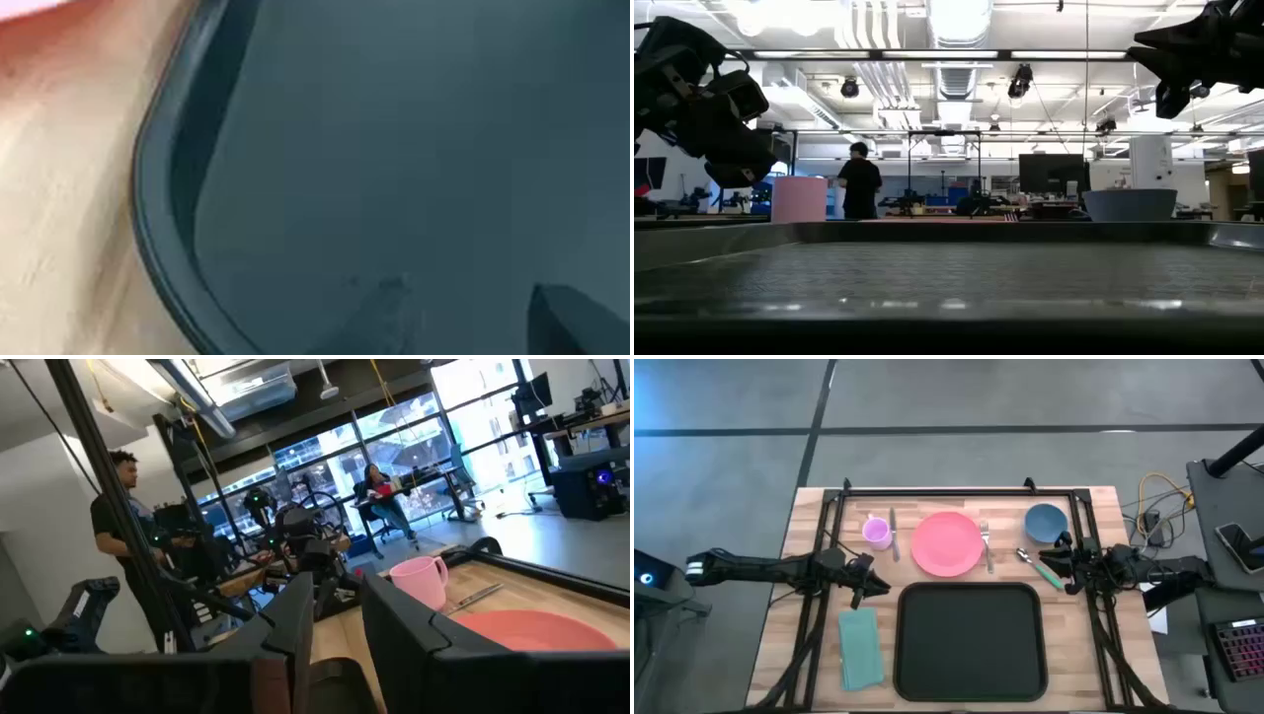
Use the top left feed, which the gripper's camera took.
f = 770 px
From the camera's point of view, is the bare tray seen at (x=540, y=148) or the spot at (x=209, y=310) farther away? Tell me briefly. My answer is the bare tray seen at (x=540, y=148).
Estimate how far from the lens the spot at (x=337, y=138) is. (in inches) Tell me briefly. The depth is 8.9 inches.
Depth-wise, the spot at (x=315, y=252) or the spot at (x=429, y=138): which comes first? Tell me briefly. Looks like the spot at (x=315, y=252).
Estimate depth: the spot at (x=242, y=328). (in inches) Tell me briefly. It's 7.0 inches away.
Tell me how far into the scene the spot at (x=181, y=259) sits, measured from the camera. (in inches) Tell me briefly. Around 6.5 inches.
Tell me the distance between the camera and the spot at (x=236, y=297). (in inches) Tell me briefly. Its depth is about 7.1 inches.
Measure the straight-line distance from the spot at (x=181, y=259) to the bare tray seen at (x=540, y=148). (in inches) Tell me briefly. It comes to 6.1 inches.
Estimate, in the real 3D scene, the distance from the spot at (x=209, y=310) to the spot at (x=242, y=328). (in inches) Tell me briefly. They're about 0.8 inches apart.
